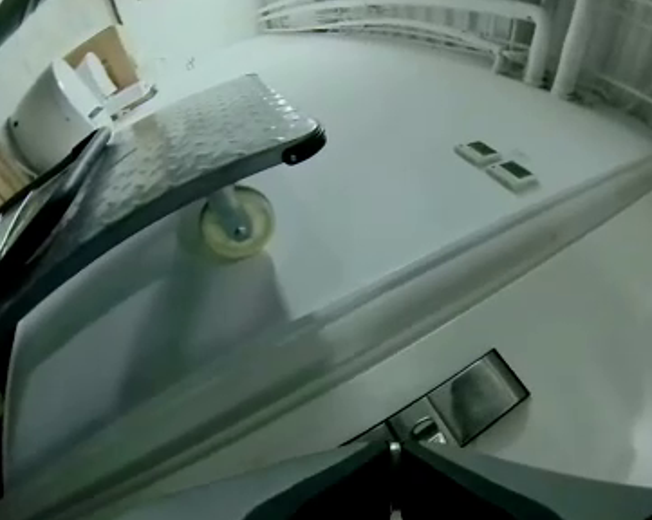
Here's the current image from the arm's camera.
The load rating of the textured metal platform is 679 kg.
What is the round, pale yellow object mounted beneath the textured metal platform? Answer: A caster wheel
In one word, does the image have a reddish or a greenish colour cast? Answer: Greenish
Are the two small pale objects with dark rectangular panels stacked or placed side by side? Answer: They are placed side by side.
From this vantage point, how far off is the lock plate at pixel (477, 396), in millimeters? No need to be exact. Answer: 231 millimetres from the camera.
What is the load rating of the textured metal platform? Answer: 679 kg
